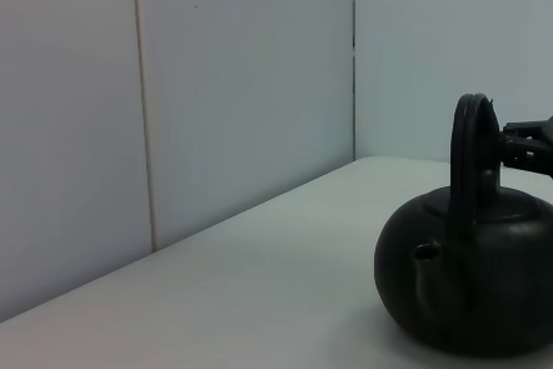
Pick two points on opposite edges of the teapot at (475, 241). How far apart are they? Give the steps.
Real span ≈ 11.3 cm
Endpoints: (384, 303), (537, 199)
Apparent span = √((537 − 384)² + (303 − 199)²) = 185 px
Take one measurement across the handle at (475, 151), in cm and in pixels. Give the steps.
Real span ≈ 8.3 cm
Endpoints: (471, 231), (478, 94)
Apparent span = √((478 − 471)² + (231 − 94)²) = 137 px
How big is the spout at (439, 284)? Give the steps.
Real span ≈ 4.3 cm
Endpoints: (435, 244), (443, 321)
Apparent span = √((443 − 435)² + (321 − 244)²) = 77 px
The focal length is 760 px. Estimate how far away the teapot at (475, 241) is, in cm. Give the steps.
Depth = focal length × real span / apparent span = 760 × 11.3 / 185 = 46.4 cm
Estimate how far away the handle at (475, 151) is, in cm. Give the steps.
Depth = focal length × real span / apparent span = 760 × 8.3 / 137 = 46.0 cm
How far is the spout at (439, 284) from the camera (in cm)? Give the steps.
Depth = focal length × real span / apparent span = 760 × 4.3 / 77 = 42.4 cm
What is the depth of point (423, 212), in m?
0.465
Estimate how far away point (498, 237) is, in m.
0.433
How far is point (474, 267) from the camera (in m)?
0.424
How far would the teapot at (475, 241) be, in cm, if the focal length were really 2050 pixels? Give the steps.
Depth = focal length × real span / apparent span = 2050 × 11.3 / 185 = 125.2 cm
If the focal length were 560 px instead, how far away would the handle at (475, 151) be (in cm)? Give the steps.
Depth = focal length × real span / apparent span = 560 × 8.3 / 137 = 33.9 cm
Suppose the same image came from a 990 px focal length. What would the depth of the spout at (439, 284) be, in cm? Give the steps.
Depth = focal length × real span / apparent span = 990 × 4.3 / 77 = 55.3 cm
